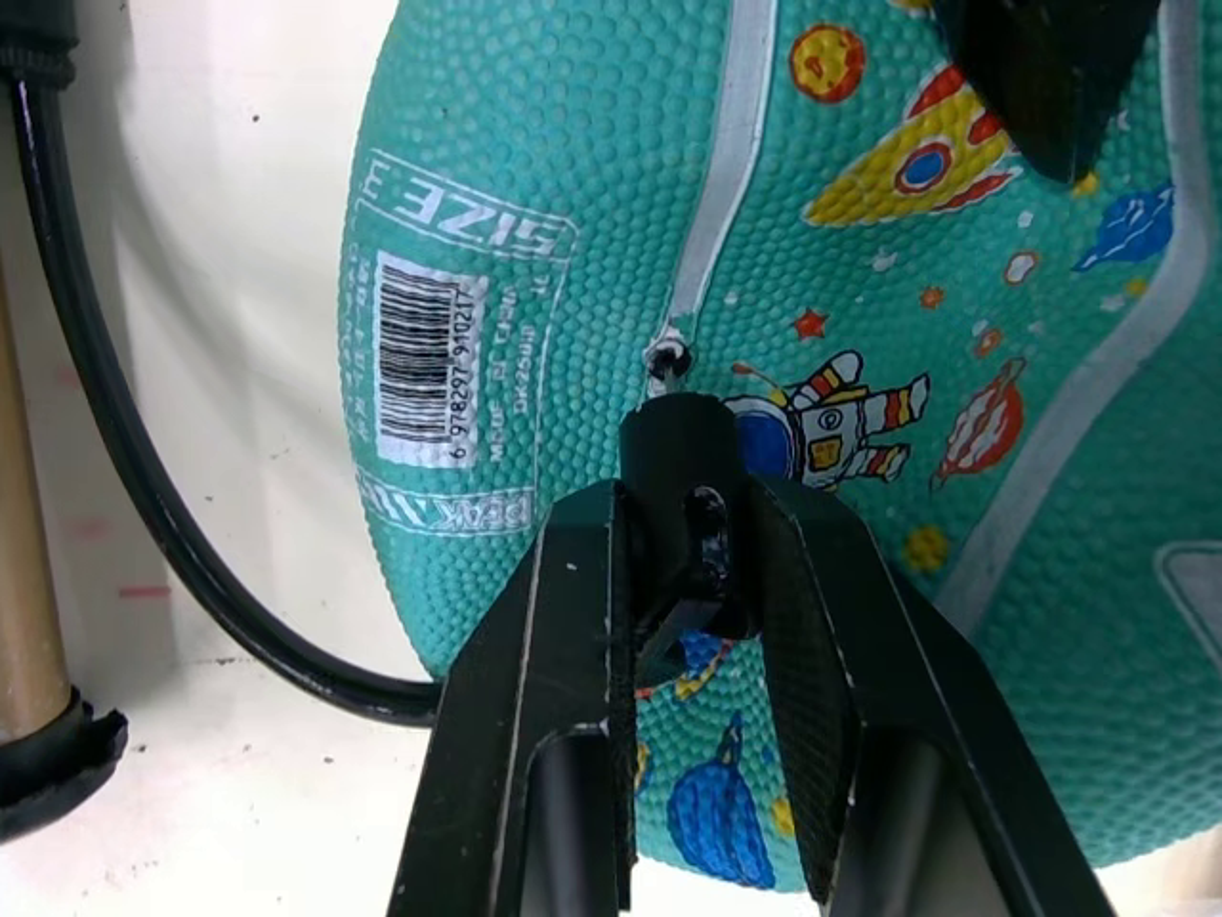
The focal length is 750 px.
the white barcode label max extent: 3 centimetres
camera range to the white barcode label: 10 centimetres
